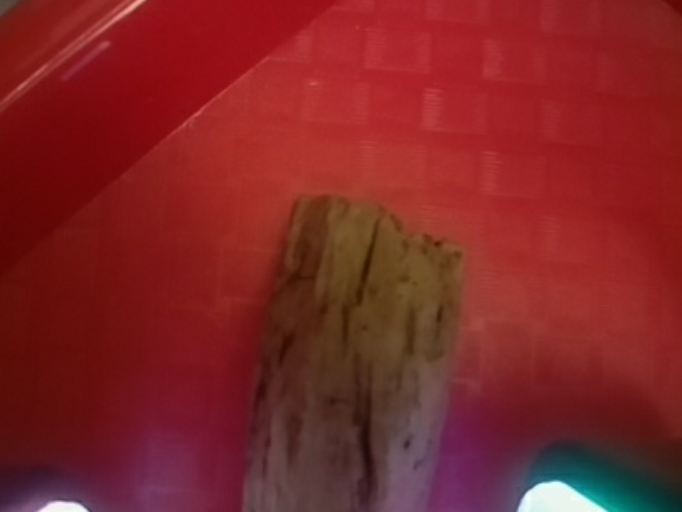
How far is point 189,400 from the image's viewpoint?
2.30 inches

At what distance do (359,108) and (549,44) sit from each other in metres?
0.024

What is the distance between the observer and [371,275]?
0.053 m

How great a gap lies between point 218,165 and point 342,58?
1.9 cm

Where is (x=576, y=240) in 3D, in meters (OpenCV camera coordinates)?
(0.027, -0.002, 0.066)

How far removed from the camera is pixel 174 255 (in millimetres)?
60

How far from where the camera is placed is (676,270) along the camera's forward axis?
0.218 feet

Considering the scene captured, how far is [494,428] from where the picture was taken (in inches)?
2.42

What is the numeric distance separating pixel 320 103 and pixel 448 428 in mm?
39

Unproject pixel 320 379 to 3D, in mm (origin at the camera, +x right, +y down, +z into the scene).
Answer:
(-2, 11, 50)

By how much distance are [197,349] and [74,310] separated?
0.56 inches

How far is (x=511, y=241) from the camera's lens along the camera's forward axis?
65mm

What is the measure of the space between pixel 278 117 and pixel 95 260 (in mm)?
26

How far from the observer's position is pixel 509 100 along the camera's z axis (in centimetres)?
6.7

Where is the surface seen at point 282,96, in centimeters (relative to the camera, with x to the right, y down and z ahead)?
(-0.7, -1.8, 6.4)

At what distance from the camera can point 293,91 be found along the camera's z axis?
6.4 cm

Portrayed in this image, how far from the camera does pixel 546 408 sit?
0.063 meters
